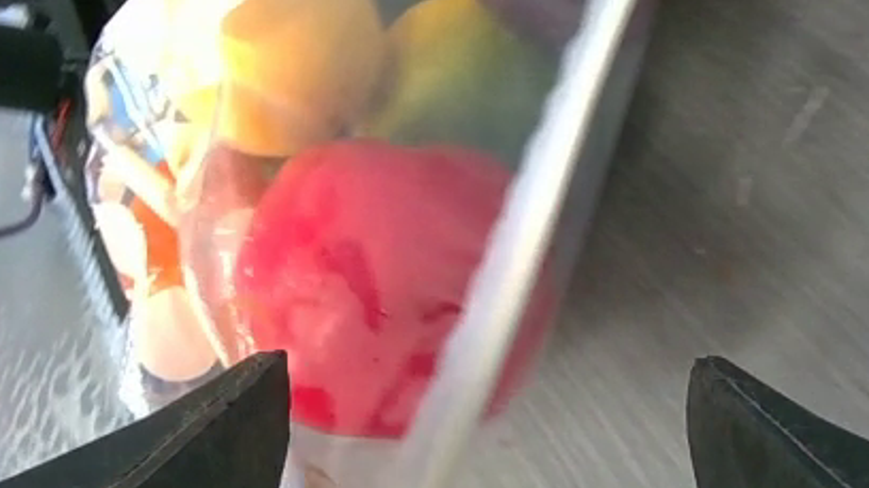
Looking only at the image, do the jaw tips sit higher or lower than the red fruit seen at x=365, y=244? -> lower
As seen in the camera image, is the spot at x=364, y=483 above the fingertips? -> no
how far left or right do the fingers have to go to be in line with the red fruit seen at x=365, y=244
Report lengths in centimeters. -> 2.6 centimetres left
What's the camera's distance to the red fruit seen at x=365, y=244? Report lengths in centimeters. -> 17.8 centimetres
